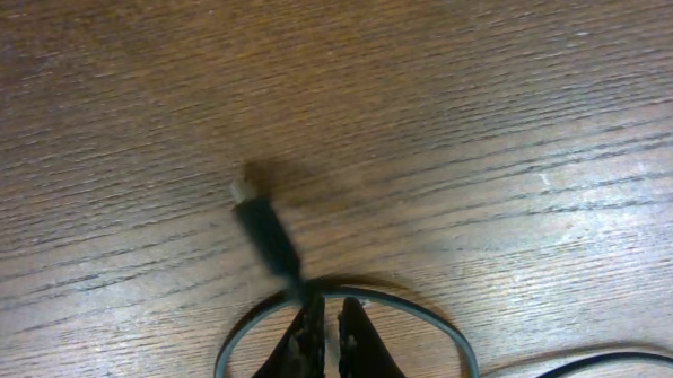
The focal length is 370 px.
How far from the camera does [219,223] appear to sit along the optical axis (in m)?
0.12

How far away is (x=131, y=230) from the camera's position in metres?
0.12

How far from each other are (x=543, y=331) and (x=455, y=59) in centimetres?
11.4

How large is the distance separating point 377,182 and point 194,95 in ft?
0.20

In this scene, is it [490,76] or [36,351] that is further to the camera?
[36,351]

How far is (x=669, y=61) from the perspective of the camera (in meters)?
0.11

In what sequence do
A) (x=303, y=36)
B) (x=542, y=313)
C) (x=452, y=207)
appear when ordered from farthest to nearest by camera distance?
(x=542, y=313), (x=452, y=207), (x=303, y=36)

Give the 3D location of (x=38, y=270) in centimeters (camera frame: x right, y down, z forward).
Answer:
(-9.8, 2.7, 12.1)

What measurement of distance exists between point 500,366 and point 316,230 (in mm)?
100

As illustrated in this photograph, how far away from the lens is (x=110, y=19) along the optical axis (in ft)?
0.31

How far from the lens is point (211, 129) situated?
4.22 inches

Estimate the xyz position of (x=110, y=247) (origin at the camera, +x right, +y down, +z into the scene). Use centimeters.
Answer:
(-7.3, 1.9, 11.9)

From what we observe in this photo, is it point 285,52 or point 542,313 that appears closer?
point 285,52

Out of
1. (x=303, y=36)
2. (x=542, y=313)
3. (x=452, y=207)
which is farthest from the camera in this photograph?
(x=542, y=313)

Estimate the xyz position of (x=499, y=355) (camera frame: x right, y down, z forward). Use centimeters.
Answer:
(6.7, 6.9, 14.9)

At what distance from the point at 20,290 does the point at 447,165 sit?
0.15 meters

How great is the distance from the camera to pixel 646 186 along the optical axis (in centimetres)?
12.3

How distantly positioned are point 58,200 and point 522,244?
153mm

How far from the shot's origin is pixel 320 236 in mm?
123

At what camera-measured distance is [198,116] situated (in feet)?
0.35

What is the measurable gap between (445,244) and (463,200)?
1.7cm

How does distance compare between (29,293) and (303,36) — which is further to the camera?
(29,293)

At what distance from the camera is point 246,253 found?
0.12m
